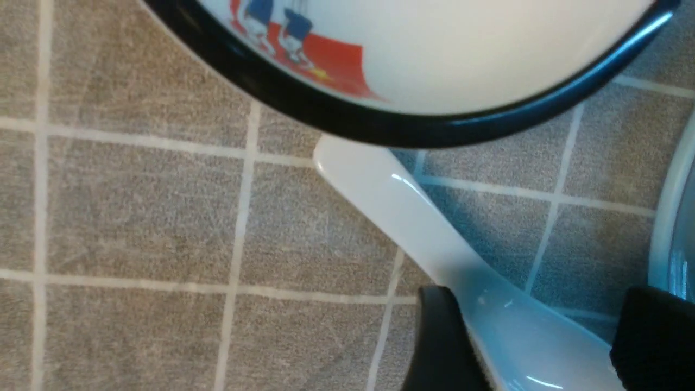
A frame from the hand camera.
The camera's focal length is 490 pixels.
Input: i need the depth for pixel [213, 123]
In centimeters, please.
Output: Around 12.4 centimeters
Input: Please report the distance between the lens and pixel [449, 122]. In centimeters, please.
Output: Around 8.3 centimeters
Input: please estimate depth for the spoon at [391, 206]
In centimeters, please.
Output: Around 13.8 centimeters
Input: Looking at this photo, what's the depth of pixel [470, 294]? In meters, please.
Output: Around 0.148 meters
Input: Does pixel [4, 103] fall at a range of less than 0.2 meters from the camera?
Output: Yes
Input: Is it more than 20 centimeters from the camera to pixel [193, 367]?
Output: No
